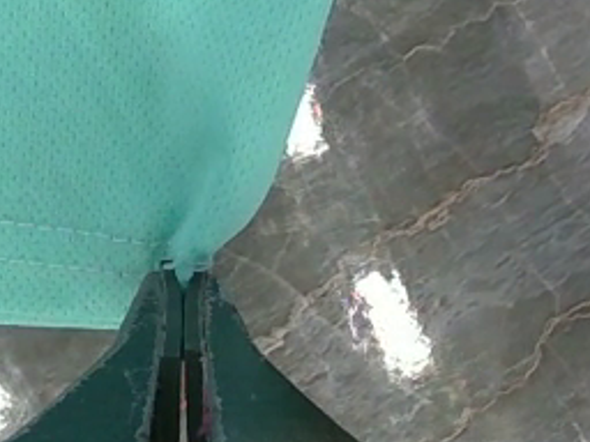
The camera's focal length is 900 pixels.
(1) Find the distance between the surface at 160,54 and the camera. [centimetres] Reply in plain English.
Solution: The camera is separated from the surface at 160,54 by 14 cm.
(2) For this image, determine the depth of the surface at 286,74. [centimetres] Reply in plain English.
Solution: From where the picture was taken, the surface at 286,74 is about 15 cm away.
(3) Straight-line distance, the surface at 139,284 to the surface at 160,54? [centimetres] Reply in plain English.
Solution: A straight line from the surface at 139,284 to the surface at 160,54 would be 4 cm long.
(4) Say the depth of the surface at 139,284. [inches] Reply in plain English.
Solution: From the viewpoint of this photo, the surface at 139,284 is 6 in away.
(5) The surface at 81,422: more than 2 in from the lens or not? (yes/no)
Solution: yes
